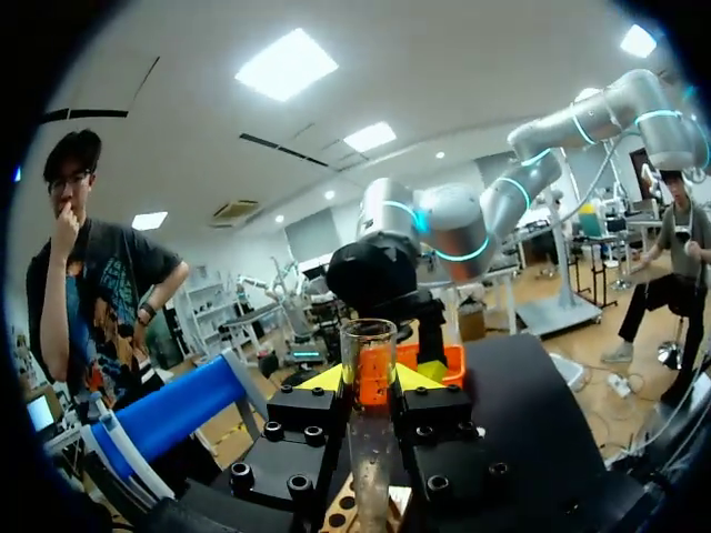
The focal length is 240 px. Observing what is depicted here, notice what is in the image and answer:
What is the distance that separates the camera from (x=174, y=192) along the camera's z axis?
214.9 cm

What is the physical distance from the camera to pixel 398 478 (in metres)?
0.270

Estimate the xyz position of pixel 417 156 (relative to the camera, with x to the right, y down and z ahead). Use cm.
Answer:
(89.4, -217.4, 374.5)

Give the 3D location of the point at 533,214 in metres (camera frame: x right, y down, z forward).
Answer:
(3.585, -1.357, 4.025)

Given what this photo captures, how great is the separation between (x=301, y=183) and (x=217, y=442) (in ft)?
12.754

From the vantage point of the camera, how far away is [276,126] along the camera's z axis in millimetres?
1924

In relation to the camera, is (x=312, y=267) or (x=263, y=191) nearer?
(x=263, y=191)

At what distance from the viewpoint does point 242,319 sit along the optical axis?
2982 mm

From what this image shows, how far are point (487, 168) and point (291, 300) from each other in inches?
190.34

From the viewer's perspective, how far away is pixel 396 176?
15.234ft

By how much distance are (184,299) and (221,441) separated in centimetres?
324.9

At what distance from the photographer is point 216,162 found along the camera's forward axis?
2.067 m

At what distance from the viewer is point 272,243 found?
19.706 ft

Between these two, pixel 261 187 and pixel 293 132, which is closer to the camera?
pixel 293 132

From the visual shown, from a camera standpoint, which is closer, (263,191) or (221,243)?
(263,191)

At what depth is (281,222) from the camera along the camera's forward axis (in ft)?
18.203

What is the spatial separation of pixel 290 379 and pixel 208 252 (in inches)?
156.69
